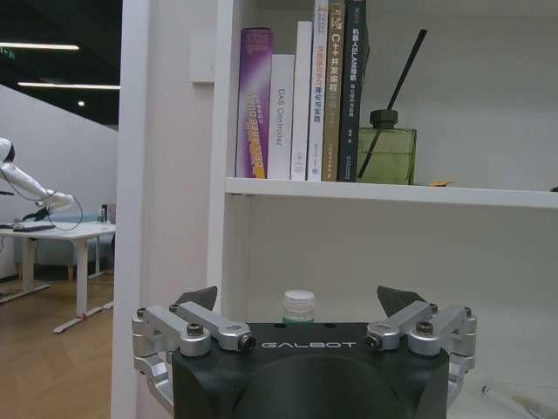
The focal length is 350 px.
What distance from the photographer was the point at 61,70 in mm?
5550

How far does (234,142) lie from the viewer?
44.8cm

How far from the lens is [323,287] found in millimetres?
641

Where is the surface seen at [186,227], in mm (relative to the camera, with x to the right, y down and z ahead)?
(-177, 24, 658)

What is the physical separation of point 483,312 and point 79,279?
2799mm

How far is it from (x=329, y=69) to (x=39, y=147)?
13.927ft

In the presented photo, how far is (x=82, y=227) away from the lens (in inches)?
119.28

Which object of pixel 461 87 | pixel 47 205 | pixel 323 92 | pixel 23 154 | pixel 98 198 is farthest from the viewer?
pixel 98 198

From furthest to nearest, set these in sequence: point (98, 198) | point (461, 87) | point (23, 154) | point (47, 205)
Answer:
point (98, 198)
point (23, 154)
point (47, 205)
point (461, 87)

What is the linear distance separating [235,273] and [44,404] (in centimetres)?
179.9

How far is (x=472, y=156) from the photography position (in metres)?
0.617

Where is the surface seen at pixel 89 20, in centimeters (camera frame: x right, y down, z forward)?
(-257.9, -264.1, 465.5)

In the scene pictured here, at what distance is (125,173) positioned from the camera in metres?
0.648

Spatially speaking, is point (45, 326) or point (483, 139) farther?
point (45, 326)

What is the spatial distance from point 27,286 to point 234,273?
3567 mm

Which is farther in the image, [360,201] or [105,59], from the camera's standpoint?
[105,59]

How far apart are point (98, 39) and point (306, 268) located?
18.502 feet

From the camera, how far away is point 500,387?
1.991ft

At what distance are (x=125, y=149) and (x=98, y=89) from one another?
5944 millimetres

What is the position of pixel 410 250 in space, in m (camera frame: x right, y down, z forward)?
(0.241, 0.066, 0.632)

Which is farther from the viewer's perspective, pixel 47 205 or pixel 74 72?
pixel 74 72

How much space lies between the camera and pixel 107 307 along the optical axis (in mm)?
2937

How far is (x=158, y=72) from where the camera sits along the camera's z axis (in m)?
0.646
